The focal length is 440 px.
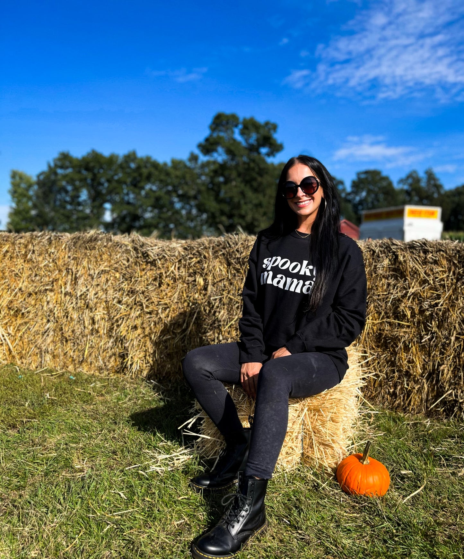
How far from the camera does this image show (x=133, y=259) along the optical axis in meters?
4.85

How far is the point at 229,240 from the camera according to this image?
4.36 metres

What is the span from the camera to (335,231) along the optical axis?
2852mm

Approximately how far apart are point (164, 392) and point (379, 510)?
2452 millimetres

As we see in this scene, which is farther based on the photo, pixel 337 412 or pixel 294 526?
pixel 337 412

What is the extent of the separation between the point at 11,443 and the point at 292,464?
78.1 inches

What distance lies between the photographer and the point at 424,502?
8.34 ft

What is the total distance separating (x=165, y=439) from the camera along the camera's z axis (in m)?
3.21

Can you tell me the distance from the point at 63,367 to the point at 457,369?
419 cm

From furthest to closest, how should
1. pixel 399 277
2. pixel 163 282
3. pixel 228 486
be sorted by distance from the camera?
pixel 163 282, pixel 399 277, pixel 228 486

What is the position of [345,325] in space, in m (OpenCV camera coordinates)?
(0.70, 0.28, 2.67)

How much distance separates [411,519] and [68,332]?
405cm

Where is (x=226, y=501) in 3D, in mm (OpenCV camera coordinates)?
(-30, 1286, 2523)

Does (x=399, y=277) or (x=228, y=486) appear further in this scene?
(x=399, y=277)

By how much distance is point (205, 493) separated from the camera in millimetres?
2576

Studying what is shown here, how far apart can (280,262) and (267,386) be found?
0.85 metres

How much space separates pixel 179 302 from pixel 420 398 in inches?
99.4

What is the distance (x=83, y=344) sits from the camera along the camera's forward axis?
507cm

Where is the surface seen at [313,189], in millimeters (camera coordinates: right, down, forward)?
(516, -572, 2758)

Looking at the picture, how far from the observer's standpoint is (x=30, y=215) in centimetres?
4191

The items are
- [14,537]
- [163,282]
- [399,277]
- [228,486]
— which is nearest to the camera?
[14,537]

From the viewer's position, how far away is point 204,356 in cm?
277

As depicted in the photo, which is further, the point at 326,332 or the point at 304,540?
the point at 326,332
